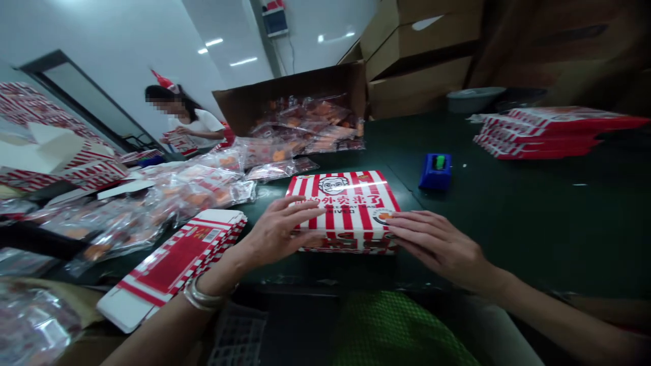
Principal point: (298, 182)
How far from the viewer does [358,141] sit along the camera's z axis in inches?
31.11

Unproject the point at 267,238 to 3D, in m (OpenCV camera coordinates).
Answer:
(-0.040, 0.096, 0.206)

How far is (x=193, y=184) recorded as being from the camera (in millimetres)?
590

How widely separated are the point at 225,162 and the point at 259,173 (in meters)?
0.190

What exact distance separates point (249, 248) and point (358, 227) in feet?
0.535

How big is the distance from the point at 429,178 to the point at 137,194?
1.182 metres

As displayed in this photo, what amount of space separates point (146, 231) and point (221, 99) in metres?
0.735

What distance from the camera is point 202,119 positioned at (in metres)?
1.278

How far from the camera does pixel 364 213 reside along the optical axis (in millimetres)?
265

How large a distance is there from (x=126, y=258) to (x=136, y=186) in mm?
553

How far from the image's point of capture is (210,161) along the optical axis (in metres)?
0.791

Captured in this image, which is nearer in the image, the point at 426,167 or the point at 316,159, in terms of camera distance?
the point at 426,167

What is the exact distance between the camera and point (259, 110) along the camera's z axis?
0.958m

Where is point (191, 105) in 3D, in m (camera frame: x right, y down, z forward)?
(-0.824, -0.790, 1.240)

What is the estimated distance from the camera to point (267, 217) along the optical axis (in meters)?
0.224

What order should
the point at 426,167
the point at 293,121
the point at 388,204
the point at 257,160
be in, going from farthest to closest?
the point at 293,121 > the point at 257,160 > the point at 426,167 > the point at 388,204

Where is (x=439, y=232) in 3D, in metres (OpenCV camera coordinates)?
(0.179, 0.085, 0.204)

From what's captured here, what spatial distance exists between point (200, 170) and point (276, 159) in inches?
13.59

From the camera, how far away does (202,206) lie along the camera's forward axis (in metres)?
0.523

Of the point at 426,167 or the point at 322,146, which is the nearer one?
the point at 426,167

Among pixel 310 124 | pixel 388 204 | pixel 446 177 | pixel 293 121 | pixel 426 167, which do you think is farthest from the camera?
pixel 293 121

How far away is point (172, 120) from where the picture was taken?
1.267 m

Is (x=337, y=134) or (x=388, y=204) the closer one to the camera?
(x=388, y=204)
